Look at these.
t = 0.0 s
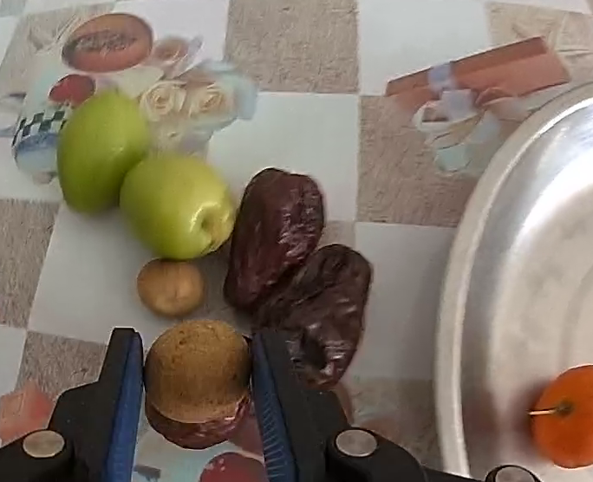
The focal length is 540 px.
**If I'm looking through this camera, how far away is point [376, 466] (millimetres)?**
About 78 millimetres.

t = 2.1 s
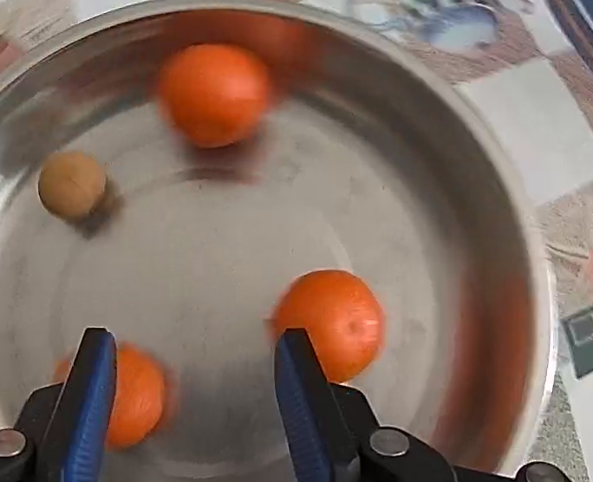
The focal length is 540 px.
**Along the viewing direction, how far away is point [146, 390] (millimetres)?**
About 157 millimetres.

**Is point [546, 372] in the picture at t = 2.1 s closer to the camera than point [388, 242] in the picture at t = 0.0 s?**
Yes.

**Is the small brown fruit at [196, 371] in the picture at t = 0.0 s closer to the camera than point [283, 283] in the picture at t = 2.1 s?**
Yes.

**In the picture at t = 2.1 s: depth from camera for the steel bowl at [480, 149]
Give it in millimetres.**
About 174 millimetres.

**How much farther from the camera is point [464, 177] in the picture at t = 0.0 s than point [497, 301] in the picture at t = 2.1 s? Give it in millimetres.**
48 millimetres.

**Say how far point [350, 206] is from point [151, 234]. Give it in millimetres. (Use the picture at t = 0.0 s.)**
About 83 millimetres.

